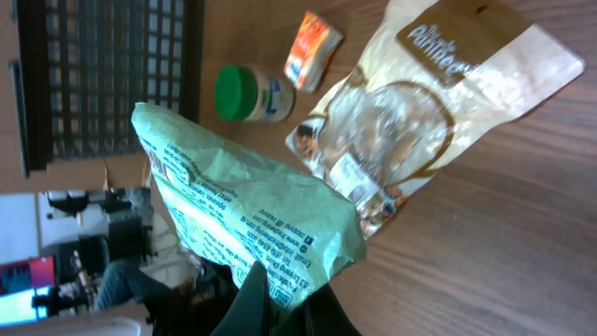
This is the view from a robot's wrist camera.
Tell me the x, y and z of the teal packet as seen from the camera, in m, with x right, y down, z forward.
=> (-0.011, 0.013, 0.085)
where is the jar relative to the camera? answer as x, y, z in m, using x right, y down, z forward.
=> (-0.048, -0.082, 0.353)
